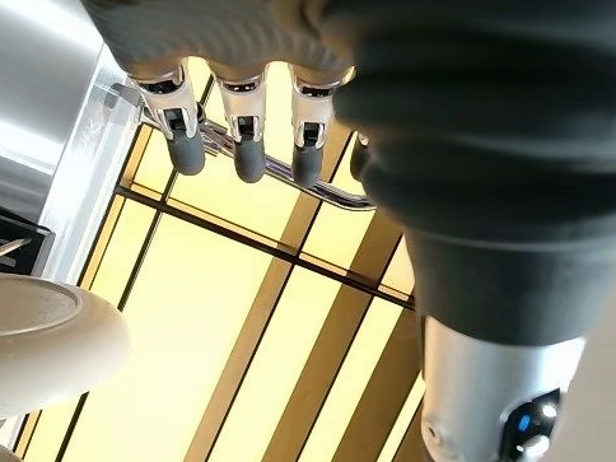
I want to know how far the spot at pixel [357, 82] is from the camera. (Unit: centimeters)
6.3 centimeters
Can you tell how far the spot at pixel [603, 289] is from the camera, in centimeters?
6.4 centimeters
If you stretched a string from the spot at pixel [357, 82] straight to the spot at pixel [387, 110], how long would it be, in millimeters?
7 millimeters
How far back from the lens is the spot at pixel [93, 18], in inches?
3.2 inches
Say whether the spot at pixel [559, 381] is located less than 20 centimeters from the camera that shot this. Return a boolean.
true
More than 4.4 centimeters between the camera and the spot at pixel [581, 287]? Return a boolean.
true
